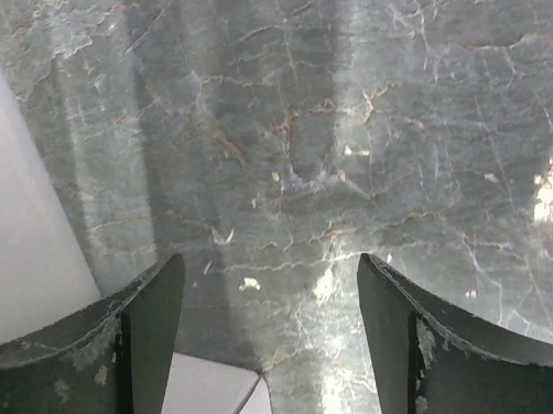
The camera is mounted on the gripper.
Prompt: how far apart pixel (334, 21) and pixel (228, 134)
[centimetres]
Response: ~6.0 cm

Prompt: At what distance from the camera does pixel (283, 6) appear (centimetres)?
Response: ~15.0 cm

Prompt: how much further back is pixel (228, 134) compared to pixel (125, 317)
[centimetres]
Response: ~8.2 cm

